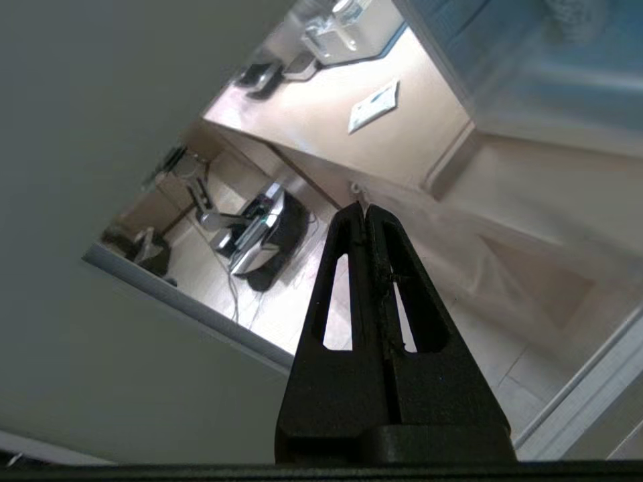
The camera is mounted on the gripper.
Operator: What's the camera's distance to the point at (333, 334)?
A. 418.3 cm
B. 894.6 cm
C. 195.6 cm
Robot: C
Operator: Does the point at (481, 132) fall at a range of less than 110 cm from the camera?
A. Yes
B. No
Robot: A
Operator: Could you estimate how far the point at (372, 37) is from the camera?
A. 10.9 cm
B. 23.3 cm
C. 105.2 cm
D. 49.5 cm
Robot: C
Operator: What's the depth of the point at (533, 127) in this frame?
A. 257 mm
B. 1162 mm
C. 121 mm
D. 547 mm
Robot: D
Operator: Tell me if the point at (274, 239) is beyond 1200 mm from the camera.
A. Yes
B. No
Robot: A
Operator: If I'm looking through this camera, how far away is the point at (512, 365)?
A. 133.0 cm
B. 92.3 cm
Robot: A
